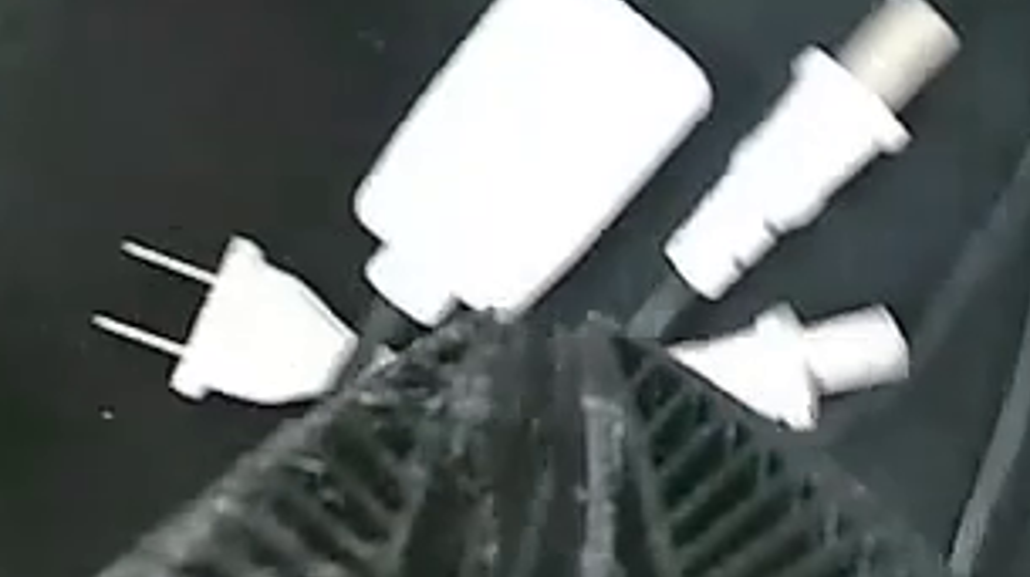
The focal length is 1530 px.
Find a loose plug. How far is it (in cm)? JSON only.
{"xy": [234, 322], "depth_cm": 23.1}
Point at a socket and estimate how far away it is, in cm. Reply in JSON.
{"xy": [538, 143], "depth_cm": 22.3}
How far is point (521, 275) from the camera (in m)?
0.228
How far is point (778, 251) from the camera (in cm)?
24.4
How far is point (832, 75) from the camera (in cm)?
22.0
